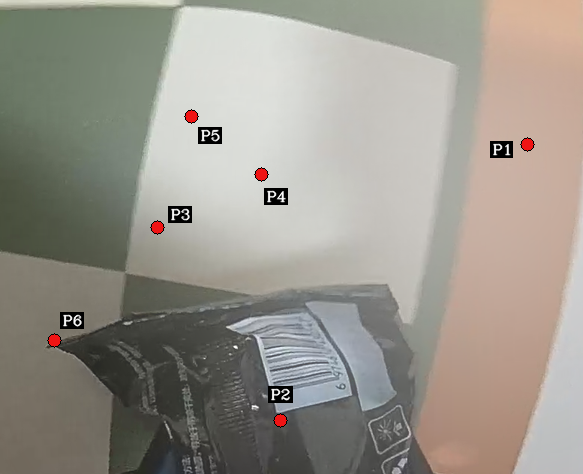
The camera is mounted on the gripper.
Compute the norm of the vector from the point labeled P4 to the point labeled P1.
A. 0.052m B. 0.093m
B. 0.093m
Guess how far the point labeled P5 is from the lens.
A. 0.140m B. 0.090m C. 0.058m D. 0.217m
A. 0.140m
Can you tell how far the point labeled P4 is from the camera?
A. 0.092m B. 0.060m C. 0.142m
C. 0.142m
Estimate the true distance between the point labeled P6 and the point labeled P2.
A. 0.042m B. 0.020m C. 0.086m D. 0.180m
C. 0.086m
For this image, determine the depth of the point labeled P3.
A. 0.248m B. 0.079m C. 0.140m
C. 0.140m
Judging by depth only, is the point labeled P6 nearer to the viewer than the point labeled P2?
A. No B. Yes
A. No
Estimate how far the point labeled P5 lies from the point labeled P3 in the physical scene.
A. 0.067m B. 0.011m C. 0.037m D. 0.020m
C. 0.037m
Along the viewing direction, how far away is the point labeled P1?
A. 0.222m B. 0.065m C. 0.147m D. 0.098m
C. 0.147m
